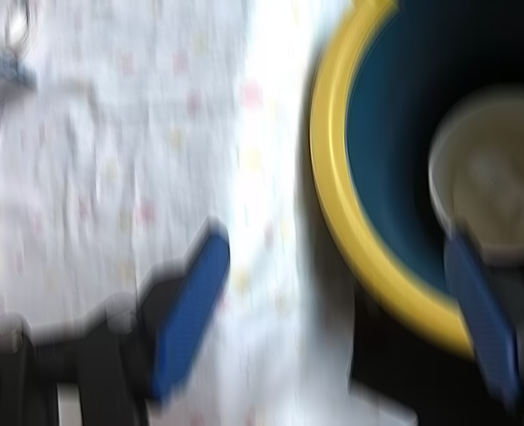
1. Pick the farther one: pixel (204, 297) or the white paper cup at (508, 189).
The white paper cup at (508, 189).
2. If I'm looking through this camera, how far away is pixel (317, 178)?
Approx. 189 mm.
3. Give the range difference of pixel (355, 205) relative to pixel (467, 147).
Approx. -128 mm.
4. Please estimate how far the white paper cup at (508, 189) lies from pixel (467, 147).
Approx. 51 mm.
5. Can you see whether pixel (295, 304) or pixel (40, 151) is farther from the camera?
Pixel (40, 151).
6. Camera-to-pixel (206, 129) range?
Approx. 173 mm.
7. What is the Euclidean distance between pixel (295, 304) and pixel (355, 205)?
Approx. 55 mm.
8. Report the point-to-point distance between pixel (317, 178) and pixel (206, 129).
Approx. 56 mm.
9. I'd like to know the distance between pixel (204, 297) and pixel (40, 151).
Approx. 196 mm.
